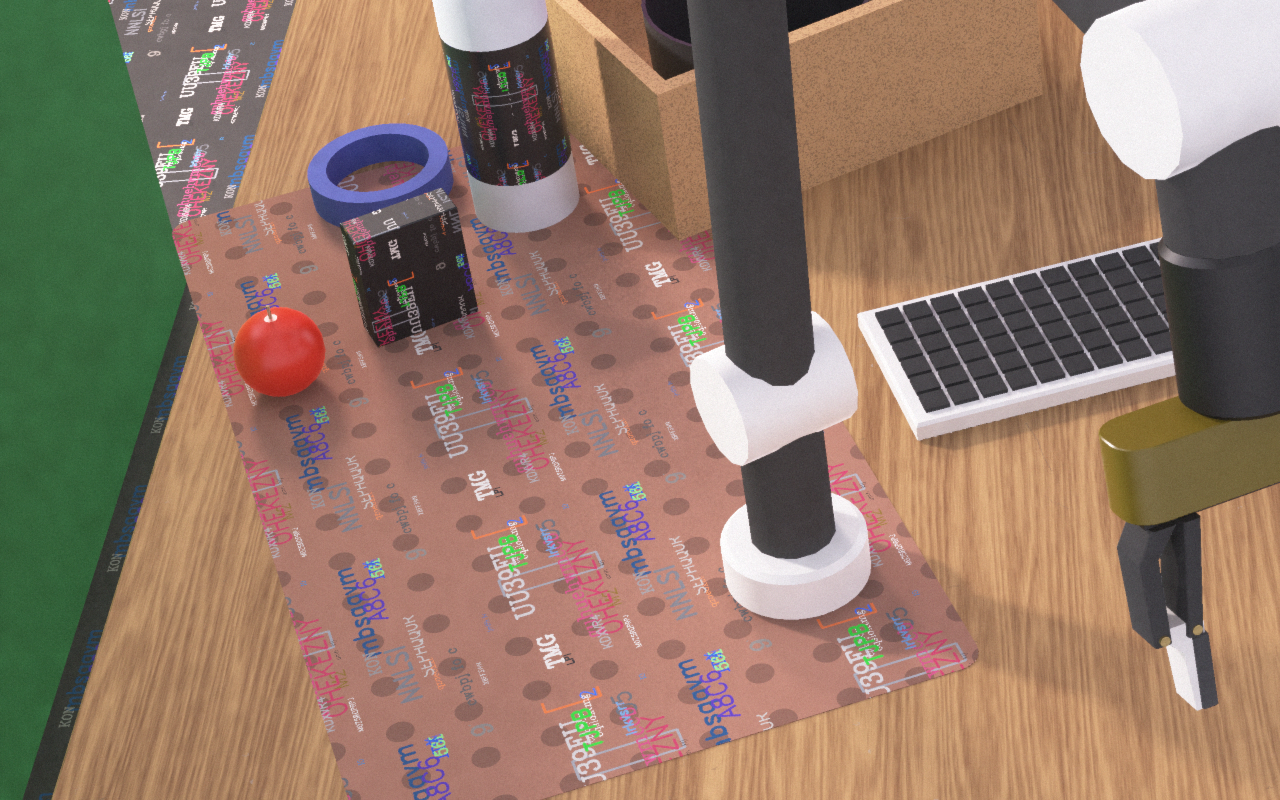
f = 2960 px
depth at the keyboard at pixel (x=1025, y=340) - 1.89 meters
depth at the box at pixel (x=409, y=267) - 1.99 meters
depth at the spot at (x=871, y=137) - 2.10 meters
depth at the spot at (x=737, y=96) - 1.52 meters
depth at the spot at (x=459, y=283) - 2.01 meters
depth at the spot at (x=681, y=150) - 2.03 meters
est. distance the box at pixel (x=409, y=267) to the keyboard at pixel (x=1025, y=340) - 0.42 meters
measured depth of the spot at (x=517, y=107) - 2.04 meters
